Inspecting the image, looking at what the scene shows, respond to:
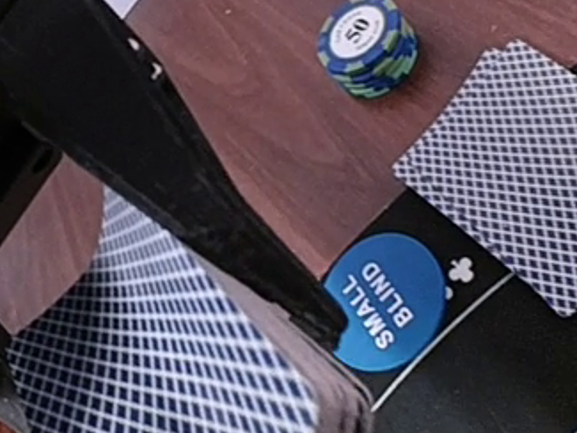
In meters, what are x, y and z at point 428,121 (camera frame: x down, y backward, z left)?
(-0.036, -0.228, -0.055)

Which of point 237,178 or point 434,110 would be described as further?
point 237,178

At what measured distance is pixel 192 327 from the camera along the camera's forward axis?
0.309 feet

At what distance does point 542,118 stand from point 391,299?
0.264 ft

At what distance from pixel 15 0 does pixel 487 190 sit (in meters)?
0.161

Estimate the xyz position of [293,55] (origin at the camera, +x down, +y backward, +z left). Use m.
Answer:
(-0.078, -0.288, -0.003)

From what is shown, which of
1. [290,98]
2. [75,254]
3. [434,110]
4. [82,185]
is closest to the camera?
[434,110]

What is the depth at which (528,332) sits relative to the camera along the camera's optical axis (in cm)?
17.4

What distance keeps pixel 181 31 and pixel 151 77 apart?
0.287 meters

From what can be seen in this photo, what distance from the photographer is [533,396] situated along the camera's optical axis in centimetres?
16.6

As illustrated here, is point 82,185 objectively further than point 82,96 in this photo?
Yes

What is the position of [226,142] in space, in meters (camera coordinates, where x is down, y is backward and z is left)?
(-0.037, -0.297, 0.031)

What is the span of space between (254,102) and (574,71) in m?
0.156

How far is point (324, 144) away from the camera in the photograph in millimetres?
256

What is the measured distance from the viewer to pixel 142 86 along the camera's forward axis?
8.7cm

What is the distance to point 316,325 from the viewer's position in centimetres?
10.9

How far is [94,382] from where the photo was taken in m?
0.107

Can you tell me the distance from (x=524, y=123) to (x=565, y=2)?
0.181 ft

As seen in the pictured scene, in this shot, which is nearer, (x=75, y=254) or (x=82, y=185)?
(x=75, y=254)

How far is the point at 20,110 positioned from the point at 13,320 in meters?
0.323

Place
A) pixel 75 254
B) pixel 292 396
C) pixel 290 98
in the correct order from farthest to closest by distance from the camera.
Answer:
pixel 75 254
pixel 290 98
pixel 292 396

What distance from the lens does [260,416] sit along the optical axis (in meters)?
0.081

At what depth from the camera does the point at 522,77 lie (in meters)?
0.200
